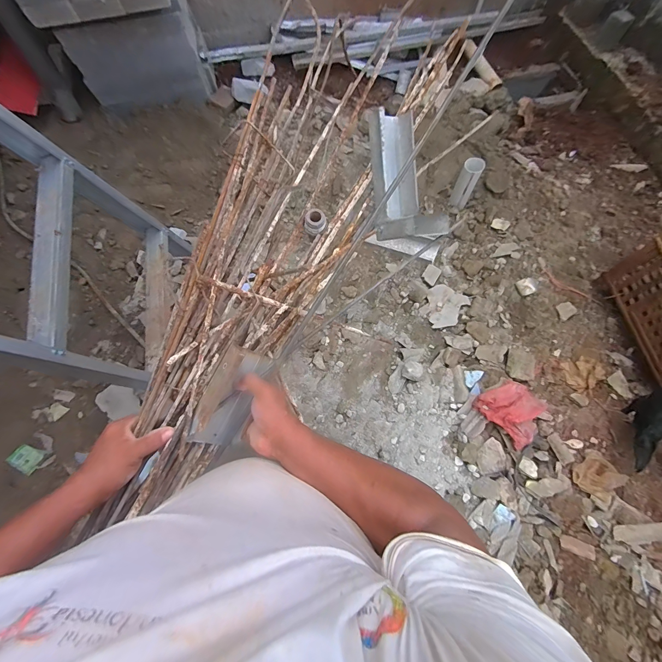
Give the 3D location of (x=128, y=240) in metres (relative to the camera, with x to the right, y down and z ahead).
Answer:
(-1.074, -0.480, 1.732)

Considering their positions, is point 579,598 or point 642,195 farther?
point 642,195

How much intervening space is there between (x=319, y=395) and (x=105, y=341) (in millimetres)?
1041

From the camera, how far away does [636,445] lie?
1168 millimetres

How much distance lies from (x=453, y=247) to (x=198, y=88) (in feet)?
5.56

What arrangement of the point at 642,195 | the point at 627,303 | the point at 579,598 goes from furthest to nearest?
the point at 642,195, the point at 627,303, the point at 579,598

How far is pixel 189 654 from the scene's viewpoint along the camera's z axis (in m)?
0.17

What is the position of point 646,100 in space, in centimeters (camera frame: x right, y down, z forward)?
(176.1, -128.8, 182.1)

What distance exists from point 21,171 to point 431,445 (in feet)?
8.60

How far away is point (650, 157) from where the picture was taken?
180.7 centimetres

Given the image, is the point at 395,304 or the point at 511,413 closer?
the point at 511,413

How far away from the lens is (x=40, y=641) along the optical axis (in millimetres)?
170

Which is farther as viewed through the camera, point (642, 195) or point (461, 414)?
point (642, 195)

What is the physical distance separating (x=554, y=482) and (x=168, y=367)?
1.51 metres

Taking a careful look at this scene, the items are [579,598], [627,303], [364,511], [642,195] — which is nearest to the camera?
[364,511]

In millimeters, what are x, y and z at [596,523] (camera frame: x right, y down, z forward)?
(1034, 751, 1272)

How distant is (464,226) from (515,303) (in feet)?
1.52

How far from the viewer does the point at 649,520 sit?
50.18 inches

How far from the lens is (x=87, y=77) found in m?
1.76

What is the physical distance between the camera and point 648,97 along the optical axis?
5.948 feet

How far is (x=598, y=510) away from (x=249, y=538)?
1615mm

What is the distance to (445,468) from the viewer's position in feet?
4.38

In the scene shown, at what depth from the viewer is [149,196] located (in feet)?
6.11
